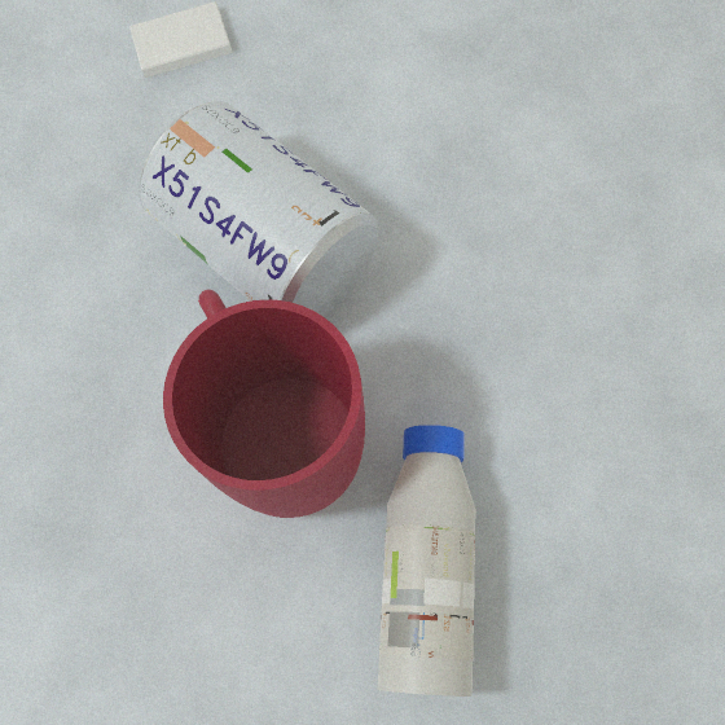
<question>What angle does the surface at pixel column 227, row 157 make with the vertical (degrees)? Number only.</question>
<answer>86</answer>
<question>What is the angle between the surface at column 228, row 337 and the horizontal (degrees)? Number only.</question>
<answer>90</answer>
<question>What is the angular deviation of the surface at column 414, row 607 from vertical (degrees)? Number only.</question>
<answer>74</answer>
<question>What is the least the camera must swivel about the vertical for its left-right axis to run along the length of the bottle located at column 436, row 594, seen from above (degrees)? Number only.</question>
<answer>86</answer>
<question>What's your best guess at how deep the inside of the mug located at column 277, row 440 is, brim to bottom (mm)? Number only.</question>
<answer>87</answer>
